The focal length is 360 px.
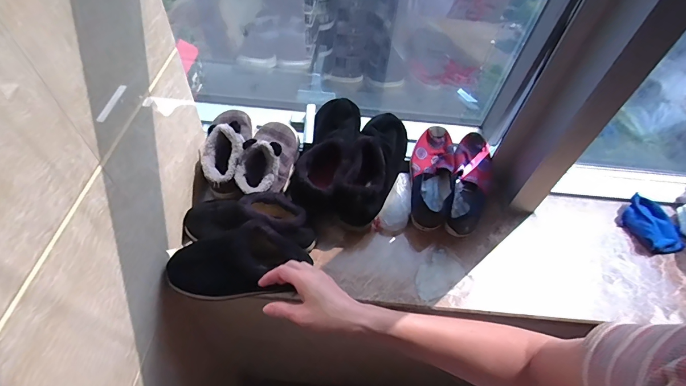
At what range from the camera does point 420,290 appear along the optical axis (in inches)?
25.98

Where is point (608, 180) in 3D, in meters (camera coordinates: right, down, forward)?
(0.620, -0.029, 0.849)

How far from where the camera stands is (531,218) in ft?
2.461

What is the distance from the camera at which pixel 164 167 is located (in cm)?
59.0

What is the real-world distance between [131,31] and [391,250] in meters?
0.541

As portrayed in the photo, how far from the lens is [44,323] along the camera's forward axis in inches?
14.62

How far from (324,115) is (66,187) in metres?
0.467

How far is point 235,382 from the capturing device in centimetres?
119.1

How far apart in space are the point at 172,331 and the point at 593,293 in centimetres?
112.7

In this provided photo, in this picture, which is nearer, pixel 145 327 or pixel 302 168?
pixel 145 327

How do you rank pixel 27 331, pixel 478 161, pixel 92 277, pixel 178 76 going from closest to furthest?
pixel 27 331
pixel 92 277
pixel 178 76
pixel 478 161

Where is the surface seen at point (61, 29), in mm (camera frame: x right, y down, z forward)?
(-276, -160, 356)

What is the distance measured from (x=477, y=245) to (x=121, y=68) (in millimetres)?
641

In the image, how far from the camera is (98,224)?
443mm

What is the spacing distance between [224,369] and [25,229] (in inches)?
39.67

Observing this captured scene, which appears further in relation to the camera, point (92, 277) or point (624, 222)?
point (624, 222)

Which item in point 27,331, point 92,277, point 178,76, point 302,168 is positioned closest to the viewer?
point 27,331

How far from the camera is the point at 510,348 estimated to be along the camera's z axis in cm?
41.7

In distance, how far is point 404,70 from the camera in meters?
0.902

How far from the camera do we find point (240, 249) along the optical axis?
0.624 m

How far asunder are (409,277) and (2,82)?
0.604 meters

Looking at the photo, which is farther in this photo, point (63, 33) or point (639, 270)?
point (639, 270)

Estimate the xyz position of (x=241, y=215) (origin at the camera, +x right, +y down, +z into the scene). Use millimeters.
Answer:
(-177, 39, 632)
